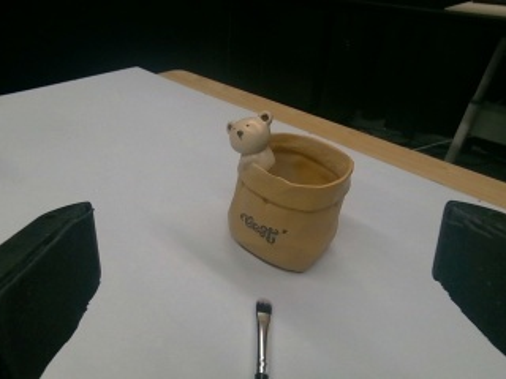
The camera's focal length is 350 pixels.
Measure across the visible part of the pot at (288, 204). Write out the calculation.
True size ≈ 9.6 cm
Edges: (247, 248), (303, 136)
Size in the image = √((303 - 247)² + (248 - 136)²) = 125 px
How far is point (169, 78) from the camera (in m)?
0.672
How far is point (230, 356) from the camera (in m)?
0.201
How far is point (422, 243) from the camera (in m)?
0.287
